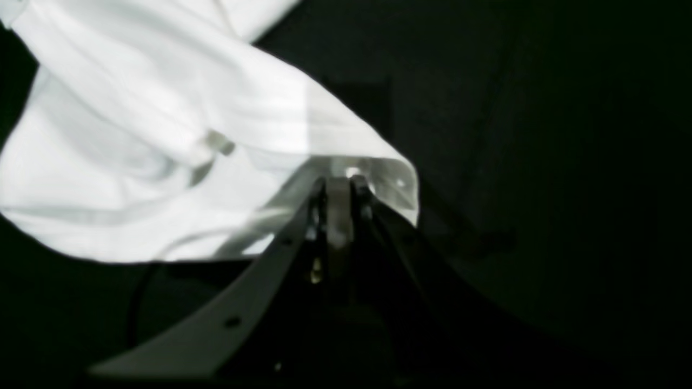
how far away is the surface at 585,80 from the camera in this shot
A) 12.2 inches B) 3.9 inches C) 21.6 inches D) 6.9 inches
D
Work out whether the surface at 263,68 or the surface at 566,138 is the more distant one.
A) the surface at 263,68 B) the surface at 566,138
B
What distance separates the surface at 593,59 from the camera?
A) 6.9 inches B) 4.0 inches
A
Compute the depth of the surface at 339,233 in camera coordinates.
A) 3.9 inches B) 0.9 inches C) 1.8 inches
A
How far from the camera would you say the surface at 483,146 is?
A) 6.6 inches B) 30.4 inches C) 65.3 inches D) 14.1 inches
A
